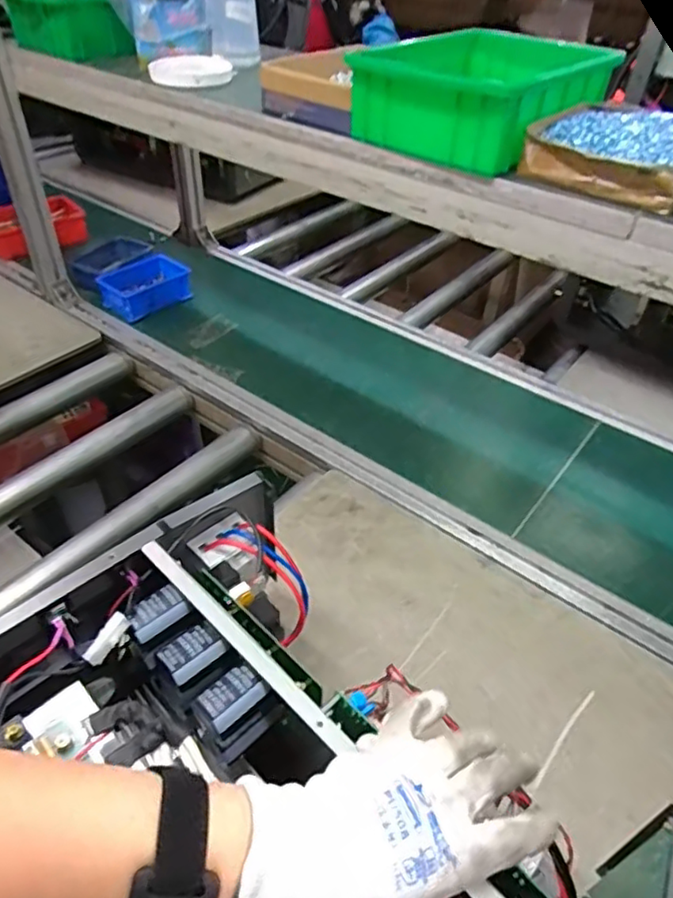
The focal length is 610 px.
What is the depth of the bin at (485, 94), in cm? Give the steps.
Endpoints: (343, 58), (604, 99)
Actual size ~ 26.4 cm
Size in pixels = sqrt((604 - 343)**2 + (99 - 58)**2) = 264 px
Distance = focal length * actual size / size in pixels = 610 * 26.4 / 264 = 61.0 cm
